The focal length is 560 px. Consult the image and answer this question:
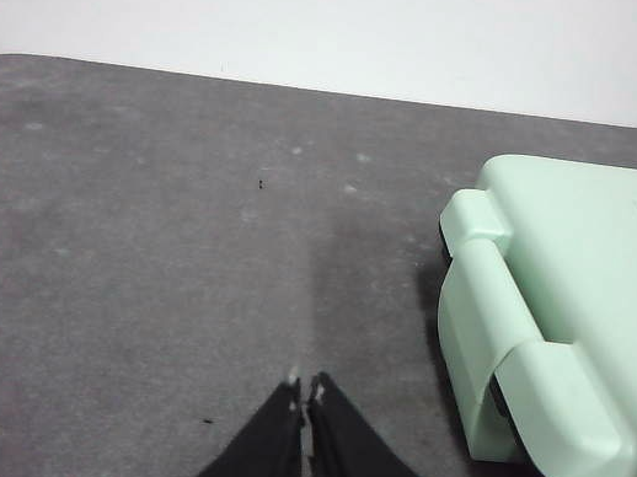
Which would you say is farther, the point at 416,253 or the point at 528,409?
the point at 416,253

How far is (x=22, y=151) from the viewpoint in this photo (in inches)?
17.85

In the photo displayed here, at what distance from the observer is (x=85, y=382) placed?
10.27 inches

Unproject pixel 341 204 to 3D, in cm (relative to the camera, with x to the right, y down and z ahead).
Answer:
(1.8, -2.7, 44.7)

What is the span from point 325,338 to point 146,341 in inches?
3.77

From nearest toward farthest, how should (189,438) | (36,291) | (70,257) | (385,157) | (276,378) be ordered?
(189,438) < (276,378) < (36,291) < (70,257) < (385,157)

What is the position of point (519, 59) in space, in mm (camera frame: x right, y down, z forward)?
(240, -214, 686)

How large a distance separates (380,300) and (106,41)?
510mm

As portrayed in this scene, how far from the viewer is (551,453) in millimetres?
178

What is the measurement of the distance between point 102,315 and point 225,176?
191 mm

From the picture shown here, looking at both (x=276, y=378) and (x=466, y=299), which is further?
(x=276, y=378)

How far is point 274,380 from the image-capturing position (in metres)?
0.28

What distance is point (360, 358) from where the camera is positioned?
0.984 ft

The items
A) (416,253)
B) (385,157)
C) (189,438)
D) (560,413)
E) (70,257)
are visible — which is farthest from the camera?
(385,157)

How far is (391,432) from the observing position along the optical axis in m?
0.26

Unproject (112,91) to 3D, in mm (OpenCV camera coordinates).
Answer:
(-221, -157, 603)

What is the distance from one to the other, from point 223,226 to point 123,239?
0.223ft

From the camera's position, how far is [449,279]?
28.3 cm

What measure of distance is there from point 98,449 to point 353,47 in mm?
561

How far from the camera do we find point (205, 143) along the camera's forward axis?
0.52 metres

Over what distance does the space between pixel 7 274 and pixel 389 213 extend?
0.27 metres

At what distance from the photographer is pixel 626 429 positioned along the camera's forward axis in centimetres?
17.3
